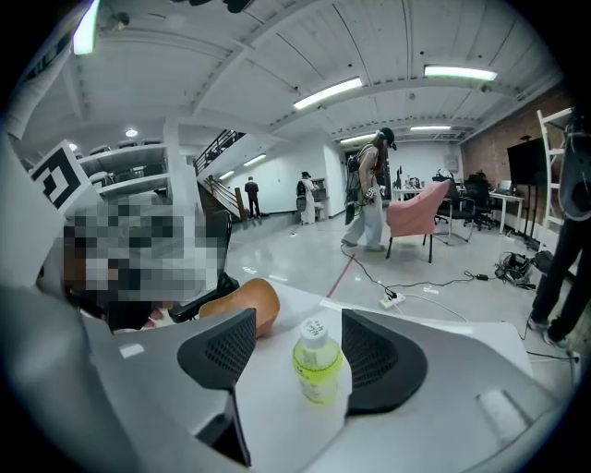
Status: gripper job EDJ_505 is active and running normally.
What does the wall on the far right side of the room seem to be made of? The wall seems to be made of brick.
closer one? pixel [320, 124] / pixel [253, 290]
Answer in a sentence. Of pixel [320, 124] and pixel [253, 290], the shallower in depth is pixel [253, 290].
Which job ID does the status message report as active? Job EDJ_505
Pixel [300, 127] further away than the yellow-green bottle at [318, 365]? yep
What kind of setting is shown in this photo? It is a large indoor workspace with desks, chairs and a shiny floor.
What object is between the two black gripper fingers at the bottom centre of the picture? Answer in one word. Bottle
